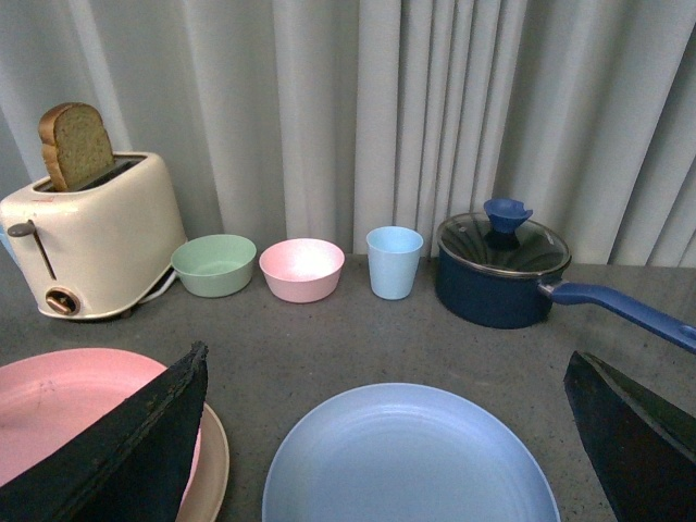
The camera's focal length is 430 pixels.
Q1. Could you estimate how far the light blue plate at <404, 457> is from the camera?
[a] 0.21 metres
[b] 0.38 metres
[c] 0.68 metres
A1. [b]

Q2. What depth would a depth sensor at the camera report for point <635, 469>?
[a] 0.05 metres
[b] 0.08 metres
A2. [b]

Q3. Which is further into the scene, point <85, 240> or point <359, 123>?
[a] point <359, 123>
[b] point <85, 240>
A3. [a]

